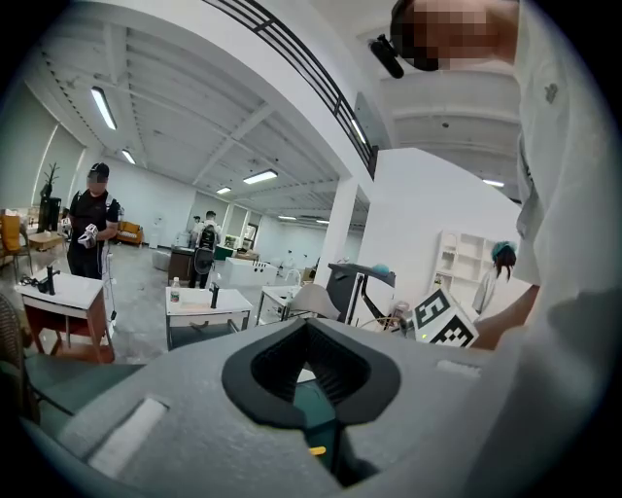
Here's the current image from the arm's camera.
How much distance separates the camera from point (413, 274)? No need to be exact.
Roughly 210 cm.
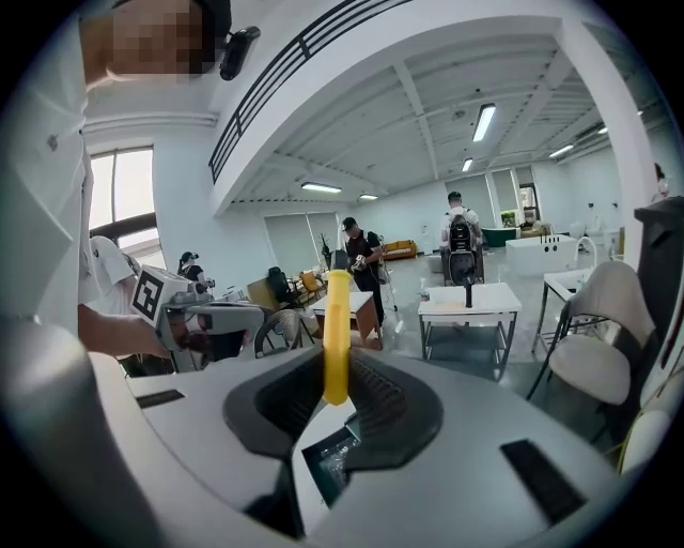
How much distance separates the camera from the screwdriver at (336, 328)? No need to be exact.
Roughly 10 cm.
